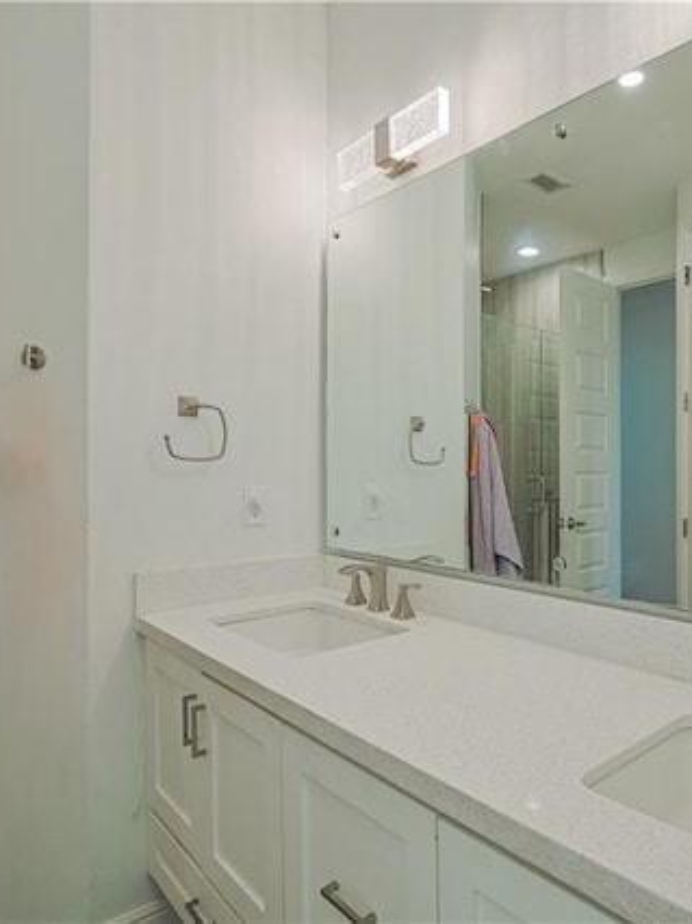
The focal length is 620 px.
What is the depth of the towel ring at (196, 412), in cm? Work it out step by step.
Opposite edges: (194, 396), (194, 463)
True size ≈ 17.7 cm
Apparent size = 463 - 396 = 67 px
Distance = focal length · true size / apparent size = 620 · 17.7 / 67 = 163.8 cm
